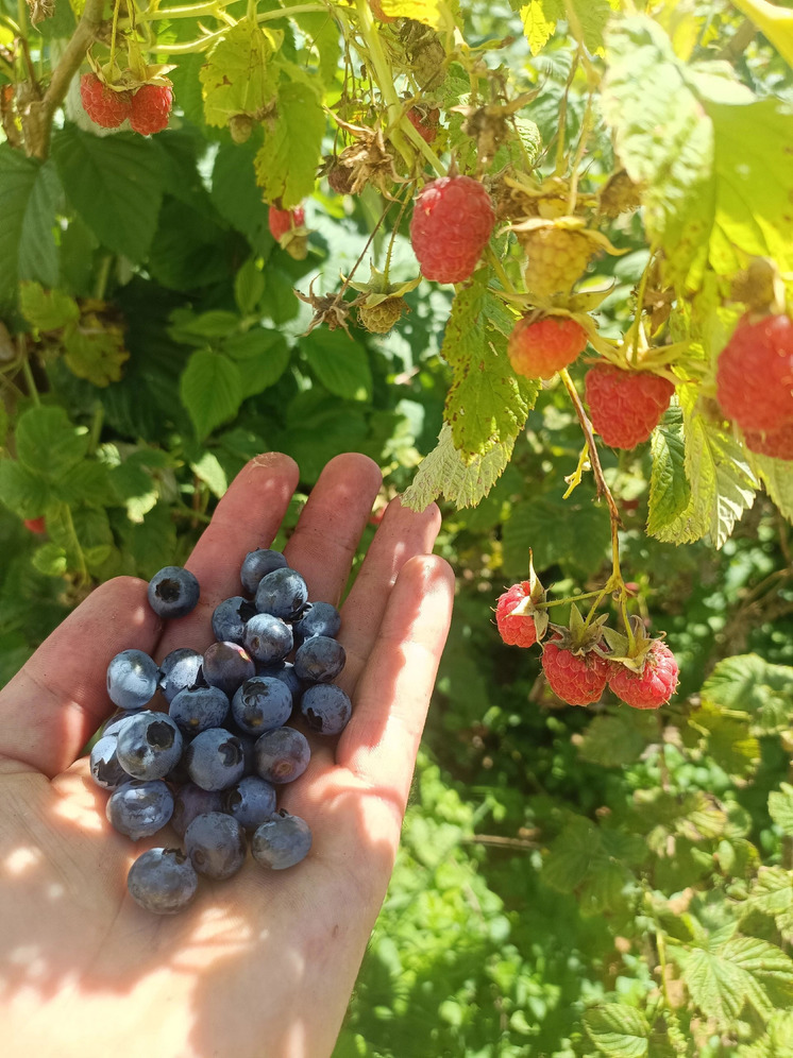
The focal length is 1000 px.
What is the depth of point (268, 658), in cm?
29.5
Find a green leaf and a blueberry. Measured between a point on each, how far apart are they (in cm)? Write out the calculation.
Green leaf: at (482, 373), depth ≈ 19.5 cm
Blueberry: at (149, 745), depth ≈ 25.8 cm
Difference across the image ≈ 11.8 cm
Depth difference = 25.8 - 19.5 = 6.3 cm
Total distance = sqrt(difference across the image^2 + depth difference^2) = sqrt(11.8^2 + 6.3^2) = 13.4 cm
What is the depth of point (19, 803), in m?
0.246
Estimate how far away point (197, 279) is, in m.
0.352
